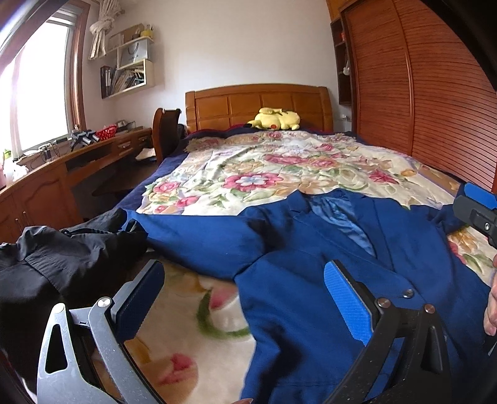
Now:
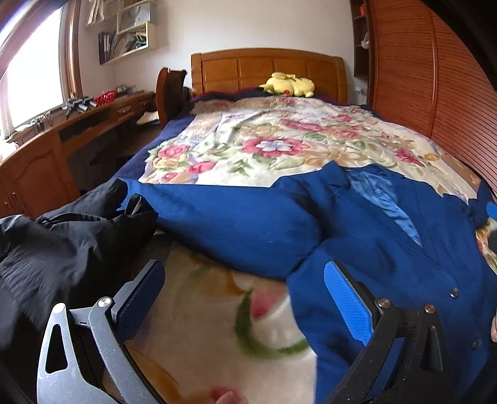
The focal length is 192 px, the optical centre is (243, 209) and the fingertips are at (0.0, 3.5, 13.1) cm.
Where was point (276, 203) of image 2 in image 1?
[234, 227]
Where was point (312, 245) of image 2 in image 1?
[256, 255]
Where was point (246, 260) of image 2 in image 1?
[207, 266]
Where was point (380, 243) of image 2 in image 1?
[325, 254]
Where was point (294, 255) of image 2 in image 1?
[241, 263]
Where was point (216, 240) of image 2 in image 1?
[188, 253]
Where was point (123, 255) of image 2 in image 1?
[122, 257]
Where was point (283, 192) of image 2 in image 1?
[243, 218]
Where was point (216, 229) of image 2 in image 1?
[189, 246]
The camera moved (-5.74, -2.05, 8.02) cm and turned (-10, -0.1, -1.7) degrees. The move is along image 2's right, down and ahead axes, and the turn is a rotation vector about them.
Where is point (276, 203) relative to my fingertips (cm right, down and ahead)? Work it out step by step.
In image 1: (234, 227)
Lens distortion: small
Without the rotation = (234, 227) rotated by (10, 0.1, 1.7) degrees = (234, 193)
Shift in x = 234 − 276 = -42 px
Pixels from centre = 234 − 243 = -9 px
Depth = (focal length × move right − pixels from centre × move ahead) / shift = (192 × (-5.74) − (-9) × 8.02) / (-42) = (-1102.08 − (-72.18)) / (-42) = -1029.9 / (-42) = 24.5 cm
Right of the camera = (x − centre x) × depth / focal length = (276 − 243) × 24.5 / 192 = 4.2 cm
Down from the camera = (y − centre y) × depth / focal length = (203 − 209) × 24.5 / 192 = -0.8 cm
Offset = (right, down, depth) − fingertips = (4.2, -0.8, 24.5) − (0.0, 3.5, 13.1) = (4.2, -4.3, 11.4) cm
Between the fingers? no
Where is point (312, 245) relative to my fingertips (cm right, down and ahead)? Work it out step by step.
In image 1: (256, 255)
Lens distortion: small
Without the rotation = (256, 255) rotated by (10, 0.1, 1.7) degrees = (255, 221)
Shift in x = 255 − 312 = -57 px
Pixels from centre = 255 − 243 = 12 px
Depth = (focal length × move right − pixels from centre × move ahead) / shift = (192 × (-5.74) − 12 × 8.02) / (-57) = (-1102.08 − 96.24) / (-57) = -1198.32 / (-57) = 21.0 cm
Right of the camera ≈ 8.1 cm
Down from the camera ≈ 4.2 cm
Offset = (right, down, depth) − fingertips = (8.1, 4.2, 21.0) − (0.0, 3.5, 13.1) = (8.1, 0.7, 7.9) cm
Between the fingers? no
